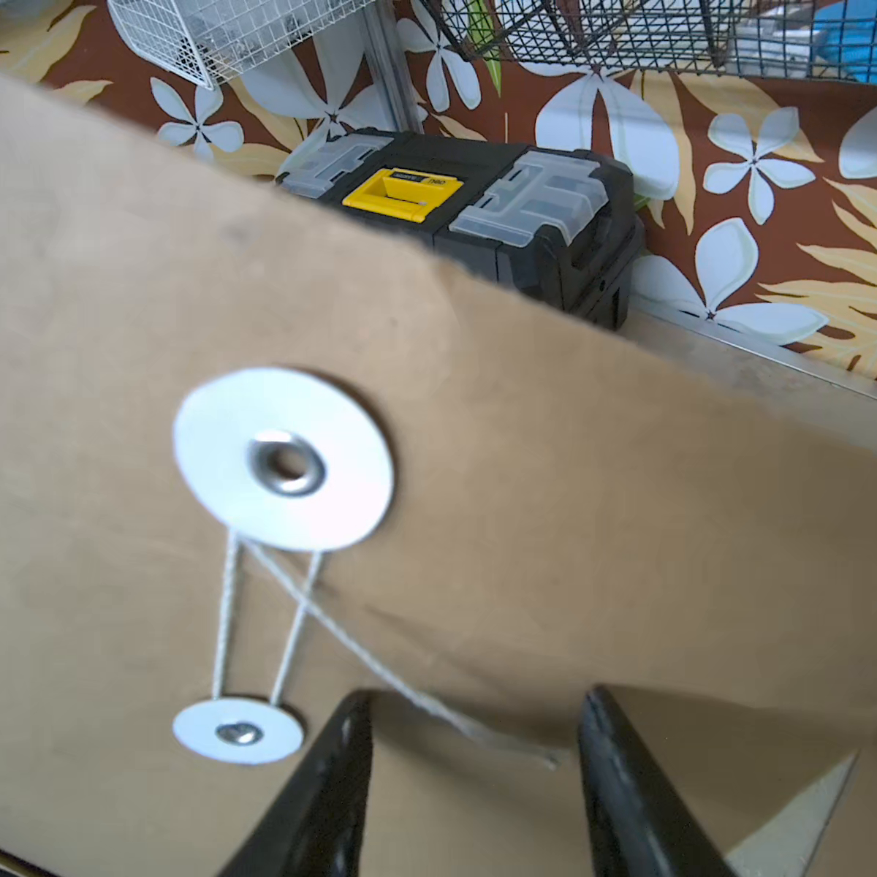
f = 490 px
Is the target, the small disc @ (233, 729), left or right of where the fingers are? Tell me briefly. That's left.
